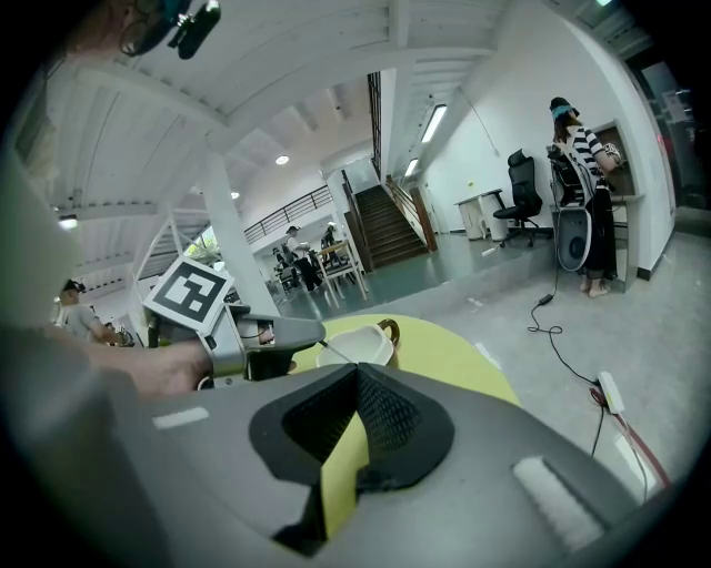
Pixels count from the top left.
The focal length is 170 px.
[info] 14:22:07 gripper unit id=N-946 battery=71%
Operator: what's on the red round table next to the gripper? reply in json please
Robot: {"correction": "the table is yellow-green, not red", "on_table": "a whitish cup-like container with a brown handle"}
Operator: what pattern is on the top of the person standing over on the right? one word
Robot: stripes
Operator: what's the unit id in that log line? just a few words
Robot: it's N-946
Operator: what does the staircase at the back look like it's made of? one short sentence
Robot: it looks like dark wood.
Operator: How far is it from the cup located at (x=357, y=342) over to the surface at (x=451, y=352)? Give it in centimeters.
Robot: 13
Operator: Let me check the distance from the surface at (x=477, y=159) to the surface at (x=229, y=208). Give it in centimeters.
Robot: 352
Operator: I wonder if the surface at (x=477, y=159) is further away from the camera than the surface at (x=451, y=352).
Robot: yep
Operator: what is distance of the cup located at (x=357, y=342) to the camera
Give it in centimeters.
Robot: 21
